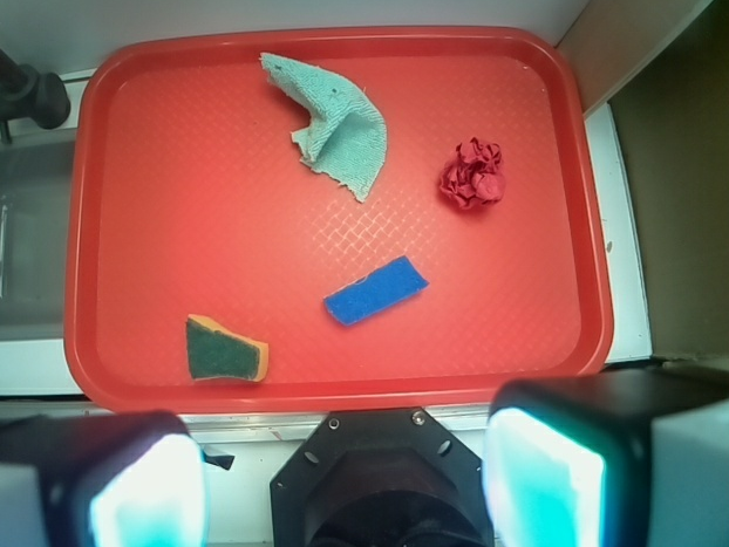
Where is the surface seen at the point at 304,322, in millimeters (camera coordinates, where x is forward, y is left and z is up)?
(289, 45, -37)

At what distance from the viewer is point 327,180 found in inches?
12.01

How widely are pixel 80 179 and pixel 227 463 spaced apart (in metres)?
0.244

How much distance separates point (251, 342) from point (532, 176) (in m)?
0.256

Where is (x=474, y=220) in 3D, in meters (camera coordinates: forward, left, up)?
(0.309, -0.086, 0.042)

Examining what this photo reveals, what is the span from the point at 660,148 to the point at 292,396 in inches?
13.38

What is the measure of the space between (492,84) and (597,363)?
240 millimetres

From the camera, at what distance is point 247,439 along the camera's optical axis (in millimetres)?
275

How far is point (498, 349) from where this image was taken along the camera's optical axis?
0.973 feet

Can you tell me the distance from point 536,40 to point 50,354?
18.52 inches

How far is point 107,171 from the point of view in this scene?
0.966 ft

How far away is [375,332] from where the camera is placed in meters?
0.291

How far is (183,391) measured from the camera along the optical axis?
0.270 m

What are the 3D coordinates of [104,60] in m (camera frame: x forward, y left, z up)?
(0.307, 0.223, 0.185)

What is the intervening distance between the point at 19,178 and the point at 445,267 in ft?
1.184

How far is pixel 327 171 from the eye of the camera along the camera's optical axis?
30.4 centimetres

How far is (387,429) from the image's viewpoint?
265 millimetres

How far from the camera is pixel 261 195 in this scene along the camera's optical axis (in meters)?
0.300
